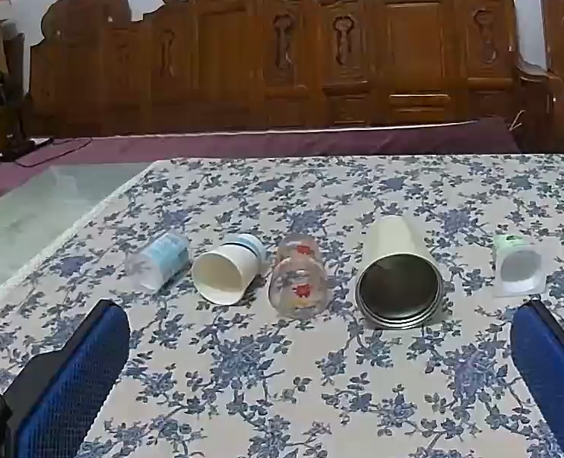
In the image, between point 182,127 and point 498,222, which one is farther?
point 182,127

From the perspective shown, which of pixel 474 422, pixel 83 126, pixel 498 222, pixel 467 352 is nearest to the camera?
pixel 474 422

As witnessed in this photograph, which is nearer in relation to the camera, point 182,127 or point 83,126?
point 182,127

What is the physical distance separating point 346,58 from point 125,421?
4.638ft

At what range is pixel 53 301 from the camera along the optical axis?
60.1 centimetres

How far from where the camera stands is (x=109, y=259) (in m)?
0.695

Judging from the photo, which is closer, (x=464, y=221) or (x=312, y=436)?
(x=312, y=436)

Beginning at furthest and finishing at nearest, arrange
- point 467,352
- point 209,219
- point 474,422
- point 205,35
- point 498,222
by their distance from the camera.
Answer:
point 205,35, point 209,219, point 498,222, point 467,352, point 474,422

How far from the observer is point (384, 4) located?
4.720ft

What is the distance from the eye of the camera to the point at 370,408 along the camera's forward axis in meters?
0.394

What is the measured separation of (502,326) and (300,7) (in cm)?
141.0

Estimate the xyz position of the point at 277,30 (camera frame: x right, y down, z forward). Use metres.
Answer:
(-0.025, -0.712, 1.577)

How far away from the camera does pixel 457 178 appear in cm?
80.2

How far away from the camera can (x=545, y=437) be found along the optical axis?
12.57 inches

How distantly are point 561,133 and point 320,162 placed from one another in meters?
0.536

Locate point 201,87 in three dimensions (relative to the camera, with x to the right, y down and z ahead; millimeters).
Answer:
(-316, -534, 1719)

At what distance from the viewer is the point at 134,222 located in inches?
31.65

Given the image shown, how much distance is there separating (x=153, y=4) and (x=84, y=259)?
56.37 inches

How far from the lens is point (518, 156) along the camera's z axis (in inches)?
33.75

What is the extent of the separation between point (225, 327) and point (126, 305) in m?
0.145

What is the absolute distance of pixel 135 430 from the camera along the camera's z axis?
0.397 metres

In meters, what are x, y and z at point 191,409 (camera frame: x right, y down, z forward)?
(-0.087, 0.173, 0.418)

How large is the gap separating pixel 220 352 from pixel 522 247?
0.350m
